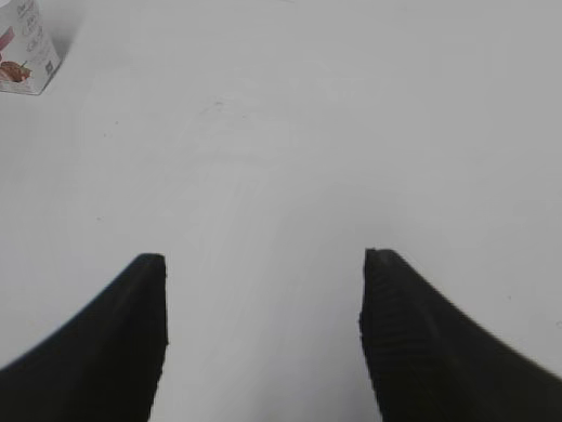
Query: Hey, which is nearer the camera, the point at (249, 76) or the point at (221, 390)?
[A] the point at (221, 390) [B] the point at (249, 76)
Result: [A] the point at (221, 390)
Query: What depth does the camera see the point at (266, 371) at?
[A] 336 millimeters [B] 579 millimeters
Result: [A] 336 millimeters
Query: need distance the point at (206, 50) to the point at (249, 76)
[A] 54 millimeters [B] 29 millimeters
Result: [A] 54 millimeters
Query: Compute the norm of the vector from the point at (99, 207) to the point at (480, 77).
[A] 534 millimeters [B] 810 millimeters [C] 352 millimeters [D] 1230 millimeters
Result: [C] 352 millimeters
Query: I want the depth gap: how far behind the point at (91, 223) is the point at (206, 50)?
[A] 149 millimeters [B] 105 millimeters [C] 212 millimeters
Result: [B] 105 millimeters
